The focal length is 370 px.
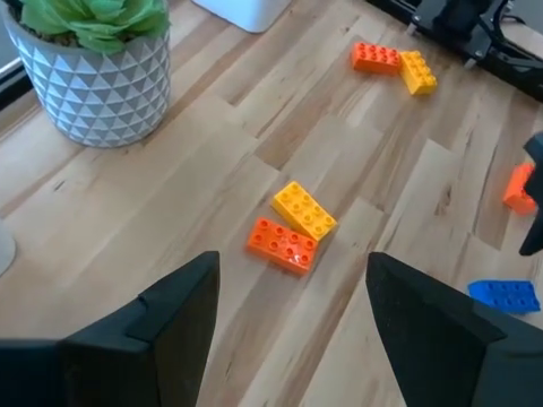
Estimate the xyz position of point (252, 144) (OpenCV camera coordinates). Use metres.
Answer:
(-0.022, -0.068, 0.423)

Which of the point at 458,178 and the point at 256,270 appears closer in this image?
the point at 256,270

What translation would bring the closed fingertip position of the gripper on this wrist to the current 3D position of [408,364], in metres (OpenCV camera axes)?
(0.023, 0.016, -0.027)

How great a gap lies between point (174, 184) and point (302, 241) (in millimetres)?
143

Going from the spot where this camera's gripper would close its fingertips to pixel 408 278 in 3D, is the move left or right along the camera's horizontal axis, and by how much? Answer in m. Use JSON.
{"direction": "right", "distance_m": 0.024}

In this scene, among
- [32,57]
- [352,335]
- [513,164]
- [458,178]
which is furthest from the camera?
[513,164]

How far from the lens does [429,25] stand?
57.3 centimetres

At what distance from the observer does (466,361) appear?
6.3 centimetres

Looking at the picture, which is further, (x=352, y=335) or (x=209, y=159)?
(x=209, y=159)

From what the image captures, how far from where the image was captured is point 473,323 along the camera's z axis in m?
0.066

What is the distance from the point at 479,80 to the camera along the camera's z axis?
57.1cm

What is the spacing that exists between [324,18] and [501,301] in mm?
451

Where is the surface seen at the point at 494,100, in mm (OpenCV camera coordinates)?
(338, -157, 557)

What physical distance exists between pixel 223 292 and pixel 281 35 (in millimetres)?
372

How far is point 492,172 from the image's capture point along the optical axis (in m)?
0.486

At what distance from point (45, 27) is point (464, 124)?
0.503 m

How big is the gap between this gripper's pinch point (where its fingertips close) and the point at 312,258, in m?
0.268

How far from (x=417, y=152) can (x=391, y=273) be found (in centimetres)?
42.3

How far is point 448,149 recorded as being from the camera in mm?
487

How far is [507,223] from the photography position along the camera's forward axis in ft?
1.479

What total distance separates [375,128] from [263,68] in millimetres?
166

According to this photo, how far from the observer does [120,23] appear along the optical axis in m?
0.271

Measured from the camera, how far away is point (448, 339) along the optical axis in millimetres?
68

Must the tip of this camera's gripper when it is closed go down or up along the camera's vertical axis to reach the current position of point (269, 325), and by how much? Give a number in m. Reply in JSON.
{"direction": "down", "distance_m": 0.091}

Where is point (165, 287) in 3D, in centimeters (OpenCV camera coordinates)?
(-2.3, 1.8, 8.0)

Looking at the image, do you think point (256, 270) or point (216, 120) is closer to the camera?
point (256, 270)

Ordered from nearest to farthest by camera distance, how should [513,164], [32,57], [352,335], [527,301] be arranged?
[32,57] → [352,335] → [527,301] → [513,164]
